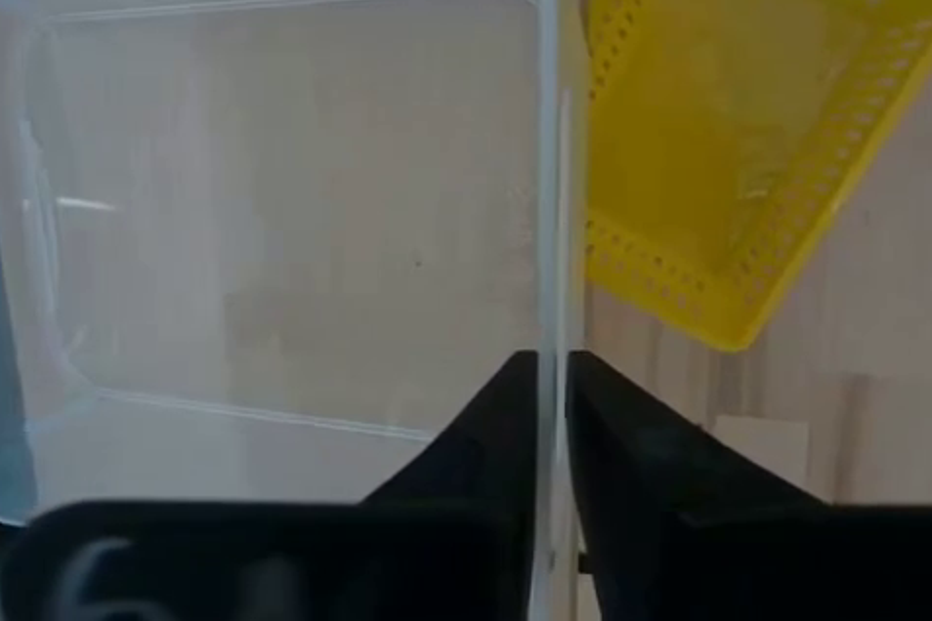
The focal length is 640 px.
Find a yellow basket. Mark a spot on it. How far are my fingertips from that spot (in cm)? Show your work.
Where the fingertips would meet: at (565, 386), depth: about 11.0 cm
Yellow basket: at (772, 22), depth: about 26.2 cm
Forward = object depth - fingertip depth = 26.2 - 11.0 = 15.2 cm
Right of the fingertips: about 10.1 cm
Down from the fingertips: about -12.5 cm
Straight-line distance = sqrt(forward^2 + right^2 + down^2) = sqrt(15.2^2 + 10.1^2 + (-12.5)^2) = 22.1 cm
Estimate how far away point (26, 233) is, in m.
0.20
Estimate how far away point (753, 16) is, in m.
0.26
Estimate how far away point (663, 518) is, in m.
0.06
